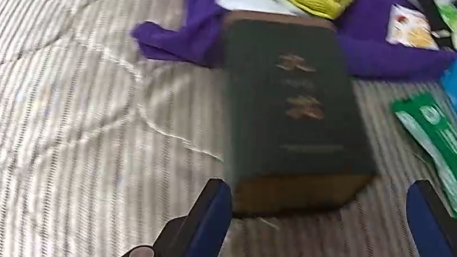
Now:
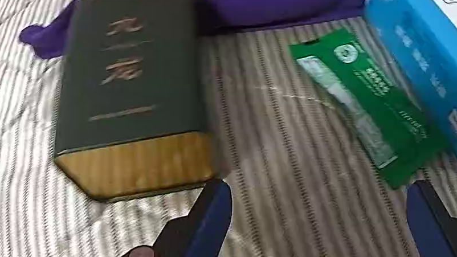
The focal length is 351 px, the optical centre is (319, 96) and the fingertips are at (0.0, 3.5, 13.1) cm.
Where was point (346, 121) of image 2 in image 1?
[432, 172]
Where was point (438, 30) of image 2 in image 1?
out of view
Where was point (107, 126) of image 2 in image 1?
[295, 157]
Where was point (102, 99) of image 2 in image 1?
[286, 130]
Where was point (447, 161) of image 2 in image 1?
out of view
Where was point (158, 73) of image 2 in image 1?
[337, 117]
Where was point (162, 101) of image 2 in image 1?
[343, 143]
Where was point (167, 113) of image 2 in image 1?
[348, 155]
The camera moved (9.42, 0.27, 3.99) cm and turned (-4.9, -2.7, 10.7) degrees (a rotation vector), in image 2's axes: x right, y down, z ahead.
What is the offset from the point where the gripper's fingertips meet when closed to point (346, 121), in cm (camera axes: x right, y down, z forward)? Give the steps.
Match in image 1: (432, 172)
Lens distortion: too large to triangulate
Depth ~ 23.0 cm
Right of the camera = (x - centre x) * depth / focal length = (346 - 319) * 23.0 / 351 = 1.8 cm
Down from the camera = (y - centre y) * depth / focal length = (121 - 96) * 23.0 / 351 = 1.6 cm
From the fingertips = (right, down, depth) - fingertips = (1.8, 1.6, 23.0) - (0.0, 3.5, 13.1) = (1.8, -1.9, 9.9) cm
Would closing now pinch that exact spot? no
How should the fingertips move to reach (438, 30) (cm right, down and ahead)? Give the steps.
Match in image 1: out of view, so can't triangulate
Depth ~ 21.3 cm
Right of the camera ~ 7.6 cm
Down from the camera ~ -4.2 cm
From the fingertips = (right, down, depth) - fingertips = (7.6, -4.2, 21.3) - (0.0, 3.5, 13.1) = (7.6, -7.7, 8.2) cm
Would closing now pinch that exact spot? no
